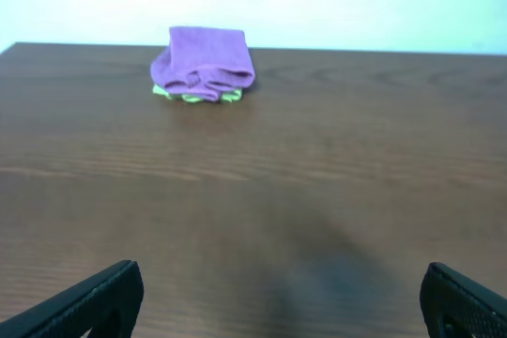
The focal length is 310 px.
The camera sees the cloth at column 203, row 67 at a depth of 44 cm.
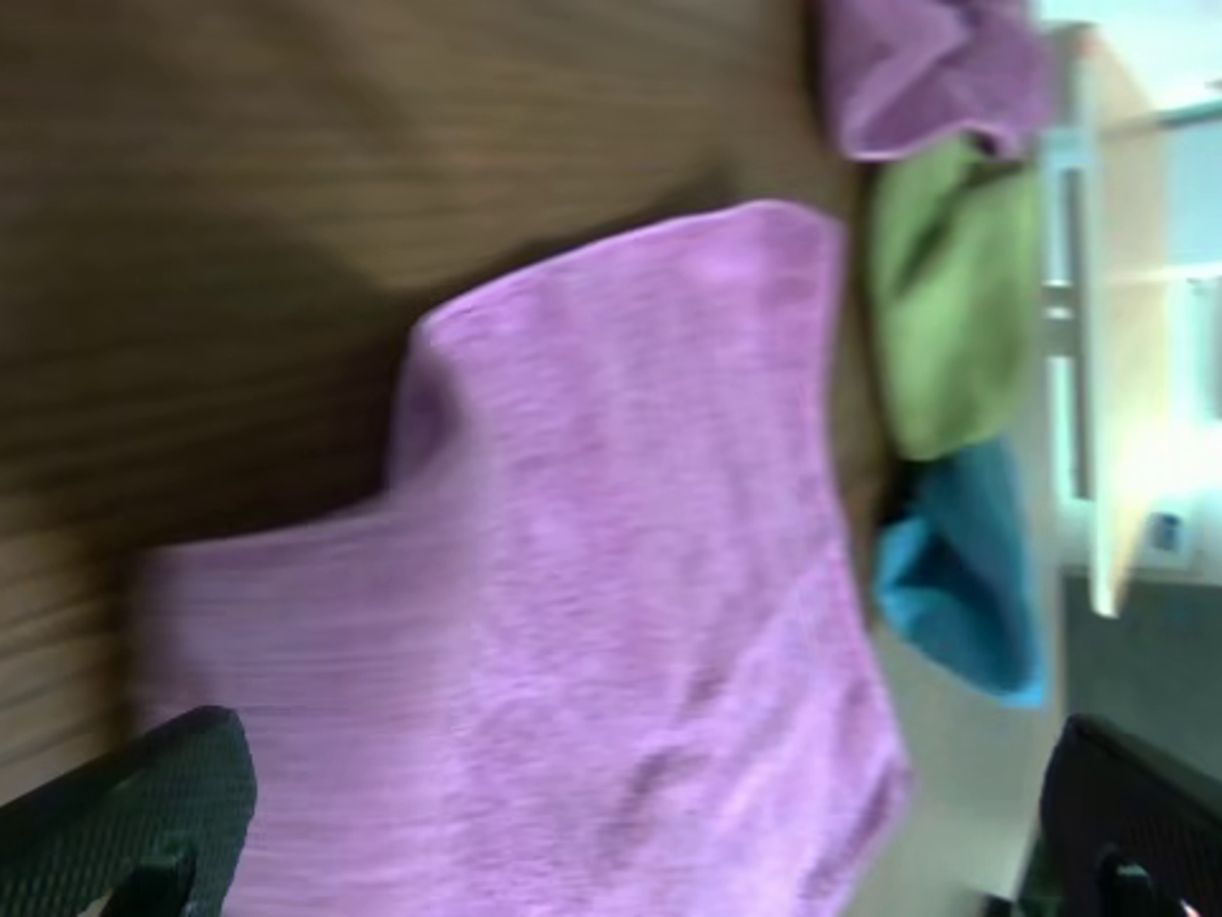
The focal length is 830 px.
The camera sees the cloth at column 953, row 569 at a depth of 42 cm.
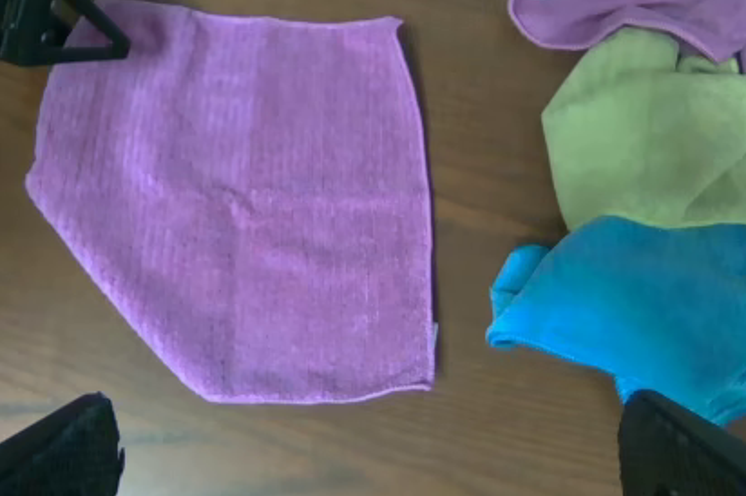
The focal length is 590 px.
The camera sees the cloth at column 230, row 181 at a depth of 43 cm.
